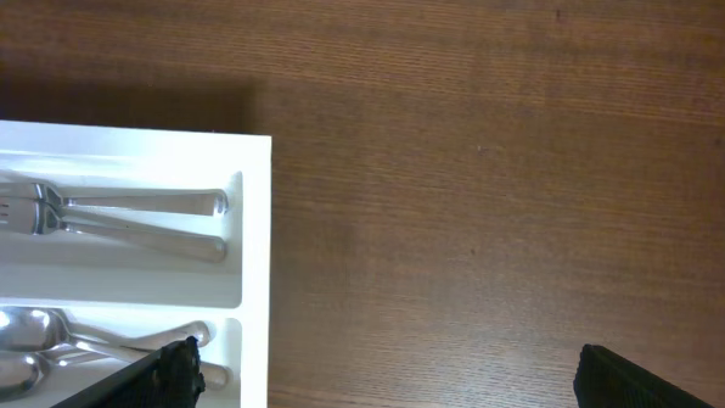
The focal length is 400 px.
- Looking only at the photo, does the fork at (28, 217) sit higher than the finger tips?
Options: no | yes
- yes
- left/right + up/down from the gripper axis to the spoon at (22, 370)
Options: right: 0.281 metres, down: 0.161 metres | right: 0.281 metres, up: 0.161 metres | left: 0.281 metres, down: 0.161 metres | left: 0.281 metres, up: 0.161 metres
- left: 0.281 metres, down: 0.161 metres
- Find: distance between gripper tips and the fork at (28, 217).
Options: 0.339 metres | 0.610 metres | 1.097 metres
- 0.339 metres
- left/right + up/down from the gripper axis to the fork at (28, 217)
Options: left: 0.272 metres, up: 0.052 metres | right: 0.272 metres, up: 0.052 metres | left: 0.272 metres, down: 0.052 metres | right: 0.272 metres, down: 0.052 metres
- left: 0.272 metres, down: 0.052 metres
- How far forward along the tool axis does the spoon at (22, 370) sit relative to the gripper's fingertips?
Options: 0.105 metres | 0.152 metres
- 0.152 metres
